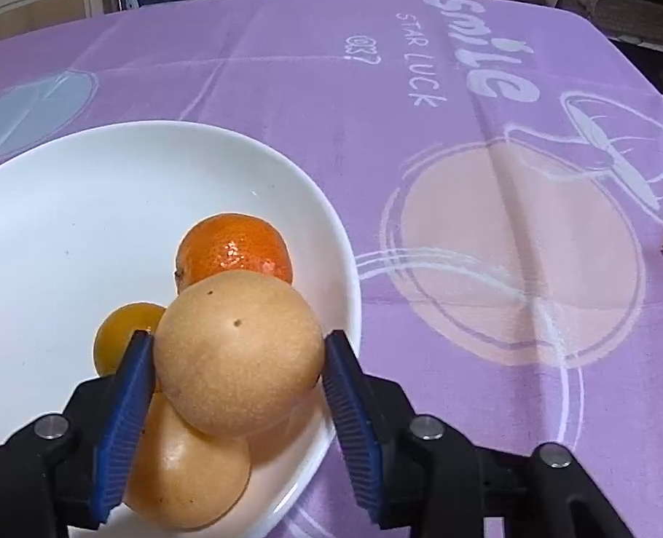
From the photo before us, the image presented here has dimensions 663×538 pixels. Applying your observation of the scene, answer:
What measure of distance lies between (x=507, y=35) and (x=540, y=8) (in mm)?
141

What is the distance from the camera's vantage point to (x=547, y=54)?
37.1 centimetres

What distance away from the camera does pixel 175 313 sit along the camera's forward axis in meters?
0.112

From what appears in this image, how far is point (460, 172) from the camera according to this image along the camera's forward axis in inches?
10.31

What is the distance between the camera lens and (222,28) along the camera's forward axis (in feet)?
1.345

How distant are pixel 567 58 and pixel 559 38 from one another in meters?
0.055

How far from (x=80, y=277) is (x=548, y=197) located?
0.270 m

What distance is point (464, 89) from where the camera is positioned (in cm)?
32.2

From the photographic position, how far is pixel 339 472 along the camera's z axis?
0.523 feet

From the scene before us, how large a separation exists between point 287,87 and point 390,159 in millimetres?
115

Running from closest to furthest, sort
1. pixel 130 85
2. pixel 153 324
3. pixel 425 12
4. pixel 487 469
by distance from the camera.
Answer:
pixel 487 469 < pixel 153 324 < pixel 130 85 < pixel 425 12

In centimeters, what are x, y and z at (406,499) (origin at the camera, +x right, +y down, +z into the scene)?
(1.5, 4.0, 7.1)

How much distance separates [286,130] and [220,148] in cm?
7.6

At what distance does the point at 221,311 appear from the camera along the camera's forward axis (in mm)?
108

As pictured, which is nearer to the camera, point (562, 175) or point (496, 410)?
point (496, 410)

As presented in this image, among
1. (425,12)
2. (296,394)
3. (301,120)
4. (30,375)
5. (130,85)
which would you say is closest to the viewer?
(296,394)

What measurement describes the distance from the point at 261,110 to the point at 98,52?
0.252m

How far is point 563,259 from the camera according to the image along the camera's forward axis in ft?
0.722

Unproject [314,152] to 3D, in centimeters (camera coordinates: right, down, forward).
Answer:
(-1.0, -7.3, 27.4)

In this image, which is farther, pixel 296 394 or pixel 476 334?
pixel 476 334

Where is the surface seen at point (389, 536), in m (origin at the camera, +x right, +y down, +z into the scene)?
(0.026, 0.098, 0.144)

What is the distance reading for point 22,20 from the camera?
94.7 centimetres

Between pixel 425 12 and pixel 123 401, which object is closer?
pixel 123 401
